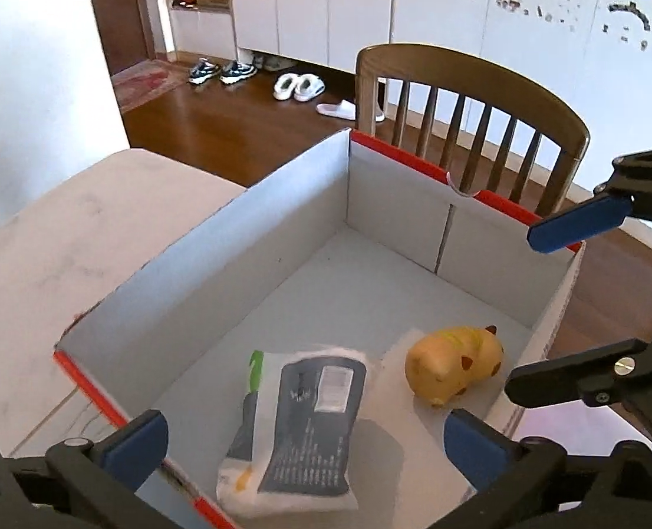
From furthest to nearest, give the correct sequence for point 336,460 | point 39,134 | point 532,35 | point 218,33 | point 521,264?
point 218,33
point 532,35
point 39,134
point 521,264
point 336,460

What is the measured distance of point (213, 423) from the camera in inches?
11.55

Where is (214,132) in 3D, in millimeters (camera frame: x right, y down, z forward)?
(-482, -590, 1867)

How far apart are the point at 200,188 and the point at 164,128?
5.413ft

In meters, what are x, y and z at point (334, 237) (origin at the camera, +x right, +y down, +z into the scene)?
(0.008, -0.025, 0.413)

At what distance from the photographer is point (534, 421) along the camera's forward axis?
0.29 m

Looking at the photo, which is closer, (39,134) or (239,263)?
(239,263)

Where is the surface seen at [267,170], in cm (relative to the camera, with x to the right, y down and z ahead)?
(-21.9, -36.2, 167.7)

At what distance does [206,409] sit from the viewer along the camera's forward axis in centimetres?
30.1

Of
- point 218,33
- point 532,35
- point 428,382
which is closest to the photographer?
point 428,382

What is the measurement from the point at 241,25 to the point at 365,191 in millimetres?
1853

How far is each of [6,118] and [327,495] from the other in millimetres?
1170

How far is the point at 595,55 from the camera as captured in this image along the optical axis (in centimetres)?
126.0

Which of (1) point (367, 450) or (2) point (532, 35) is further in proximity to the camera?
(2) point (532, 35)

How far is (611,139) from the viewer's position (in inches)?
56.84

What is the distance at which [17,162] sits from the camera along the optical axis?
38.14 inches

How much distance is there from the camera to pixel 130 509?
0.206 feet

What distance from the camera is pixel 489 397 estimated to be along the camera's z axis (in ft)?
1.00

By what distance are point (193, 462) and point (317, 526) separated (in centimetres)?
9.5

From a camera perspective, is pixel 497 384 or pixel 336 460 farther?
pixel 497 384

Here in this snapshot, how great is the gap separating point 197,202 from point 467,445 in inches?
16.37

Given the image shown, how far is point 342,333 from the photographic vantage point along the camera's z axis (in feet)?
1.14

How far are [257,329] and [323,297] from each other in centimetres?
6.1
